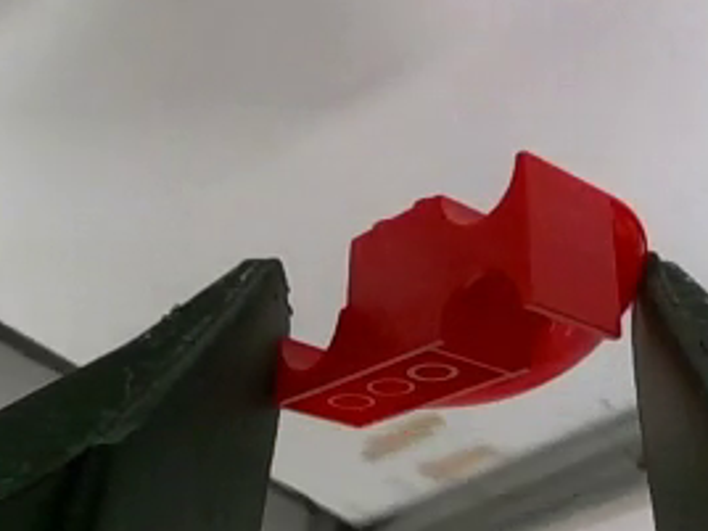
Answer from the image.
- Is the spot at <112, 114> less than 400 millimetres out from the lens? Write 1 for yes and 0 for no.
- 1
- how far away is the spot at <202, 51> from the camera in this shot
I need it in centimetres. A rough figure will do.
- Maybe 20 centimetres.
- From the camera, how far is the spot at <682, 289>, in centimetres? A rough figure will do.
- 12 centimetres, roughly.
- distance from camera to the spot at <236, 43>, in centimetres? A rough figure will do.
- Maybe 20 centimetres.
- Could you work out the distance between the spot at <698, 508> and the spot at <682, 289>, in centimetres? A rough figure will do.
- Around 3 centimetres.
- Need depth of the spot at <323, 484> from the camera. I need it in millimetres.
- Around 313 millimetres.
